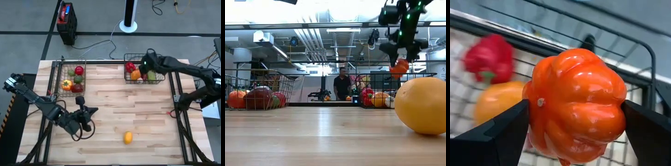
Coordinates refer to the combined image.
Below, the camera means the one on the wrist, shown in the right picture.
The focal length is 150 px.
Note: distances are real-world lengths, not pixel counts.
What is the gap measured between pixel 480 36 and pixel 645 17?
1.800 meters

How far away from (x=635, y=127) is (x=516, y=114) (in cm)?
6.8

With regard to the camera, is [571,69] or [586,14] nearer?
[571,69]

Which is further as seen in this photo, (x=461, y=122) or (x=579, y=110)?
(x=461, y=122)

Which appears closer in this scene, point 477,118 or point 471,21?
point 477,118

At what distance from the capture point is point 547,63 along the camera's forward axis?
0.343 ft

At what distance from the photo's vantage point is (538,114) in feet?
0.321

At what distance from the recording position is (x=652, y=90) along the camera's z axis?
30.6 centimetres

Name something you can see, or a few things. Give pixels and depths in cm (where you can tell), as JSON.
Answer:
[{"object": "orange fruit", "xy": [501, 108]}, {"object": "orange pumpkin", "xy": [574, 103], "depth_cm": 8.4}, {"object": "red pepper", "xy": [488, 57], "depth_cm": 21.0}]

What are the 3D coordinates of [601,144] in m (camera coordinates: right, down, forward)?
(0.024, 0.036, 0.088)

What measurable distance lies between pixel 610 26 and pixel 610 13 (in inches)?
6.12

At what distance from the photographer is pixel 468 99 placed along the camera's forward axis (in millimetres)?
261

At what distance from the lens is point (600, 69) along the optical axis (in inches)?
3.50

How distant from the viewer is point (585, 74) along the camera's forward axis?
0.085 metres

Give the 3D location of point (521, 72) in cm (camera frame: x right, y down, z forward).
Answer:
(-7.5, -2.0, 29.1)

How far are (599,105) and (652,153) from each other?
34 millimetres

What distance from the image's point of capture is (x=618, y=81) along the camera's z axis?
9.1cm

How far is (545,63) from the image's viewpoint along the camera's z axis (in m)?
0.105
